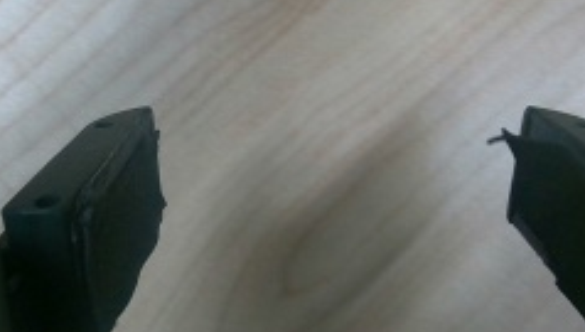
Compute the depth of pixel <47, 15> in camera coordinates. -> 12.9 cm
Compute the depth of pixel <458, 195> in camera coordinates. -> 13.0 cm
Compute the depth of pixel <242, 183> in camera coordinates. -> 13.0 cm
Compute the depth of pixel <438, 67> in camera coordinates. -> 13.0 cm
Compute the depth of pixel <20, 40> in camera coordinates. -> 12.9 cm
